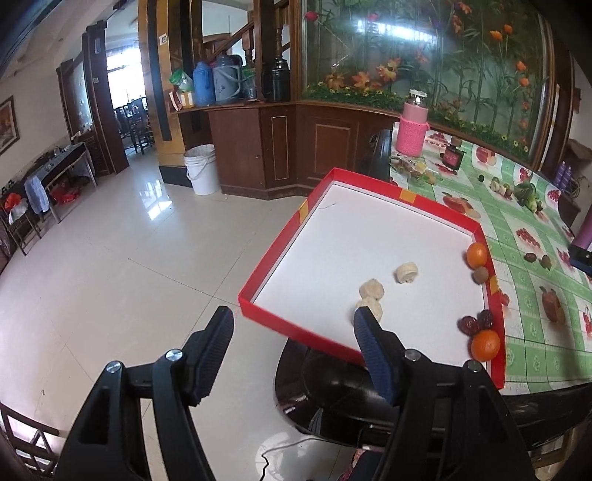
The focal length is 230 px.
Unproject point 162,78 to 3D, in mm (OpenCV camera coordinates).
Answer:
(-1050, -1370, 1203)

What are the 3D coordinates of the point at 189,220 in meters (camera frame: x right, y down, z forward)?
(-0.767, -0.219, 1.547)

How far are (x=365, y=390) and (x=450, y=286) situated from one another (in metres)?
0.157

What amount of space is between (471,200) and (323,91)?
1240 millimetres

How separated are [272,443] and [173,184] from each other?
2220mm

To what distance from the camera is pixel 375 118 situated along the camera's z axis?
1.151 m

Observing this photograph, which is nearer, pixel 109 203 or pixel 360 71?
pixel 360 71

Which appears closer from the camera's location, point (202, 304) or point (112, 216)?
point (202, 304)

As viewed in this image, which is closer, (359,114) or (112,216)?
(359,114)

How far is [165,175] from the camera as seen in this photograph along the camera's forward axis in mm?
1928

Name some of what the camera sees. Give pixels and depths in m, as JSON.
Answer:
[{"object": "red tray", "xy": [281, 255], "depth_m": 0.232}]

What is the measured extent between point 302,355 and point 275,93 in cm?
147.2

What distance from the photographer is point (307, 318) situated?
0.627 feet

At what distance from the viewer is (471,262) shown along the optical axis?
0.758 ft

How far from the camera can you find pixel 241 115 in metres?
1.259

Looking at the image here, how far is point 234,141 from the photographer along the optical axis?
4.645ft

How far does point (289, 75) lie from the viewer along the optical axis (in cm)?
112.5

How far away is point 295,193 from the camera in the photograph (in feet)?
5.598
